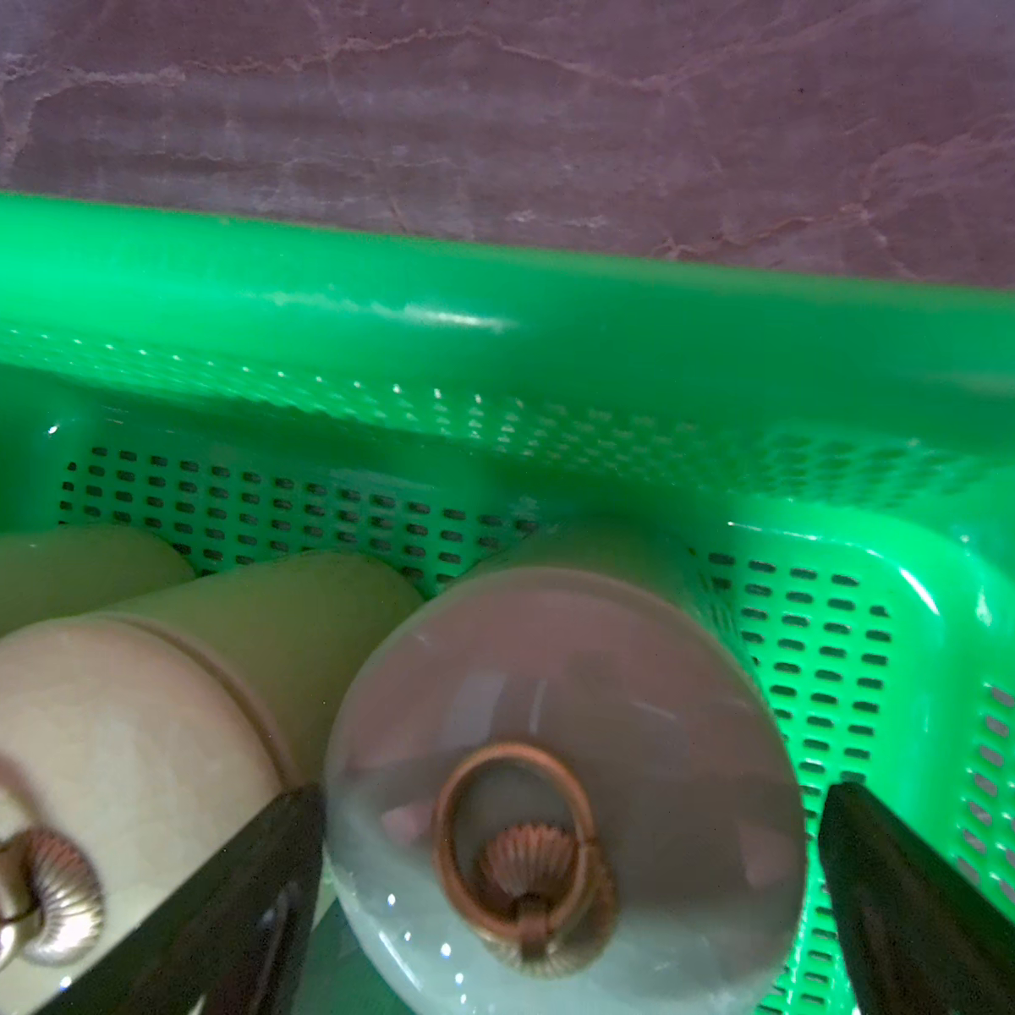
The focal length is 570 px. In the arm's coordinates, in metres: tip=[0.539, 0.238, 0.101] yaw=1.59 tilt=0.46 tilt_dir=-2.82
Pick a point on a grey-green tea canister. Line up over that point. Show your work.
Grey-green tea canister: at (552, 694)
Spot straight below the gripper: (567, 824)
Offset right in the picture ≈ -0.001 m
Offset up in the picture ≈ 0.025 m
Picture right, in the arm's axes = (cos(yaw), sin(yaw)) = (cos(1.59), sin(1.59)) = (-0.019, 1.000)
Picture up, in the arm's axes = (-sin(yaw), cos(yaw)) = (-1.000, -0.019)
Move = offset right * picture right + offset up * picture up = -0.001 * (-0.019, 1.000) + 0.025 * (-1.000, -0.019) = (-0.025, -0.001) m
Goal = tip + move = (0.539, 0.238) + (-0.025, -0.001) = (0.514, 0.237) m
Length of the move = sqrt((-0.025)^2 + (-0.001)^2) = 0.025 m
Lined up before moving (within 0.02 m)? 0.025 >= 0.02, so no
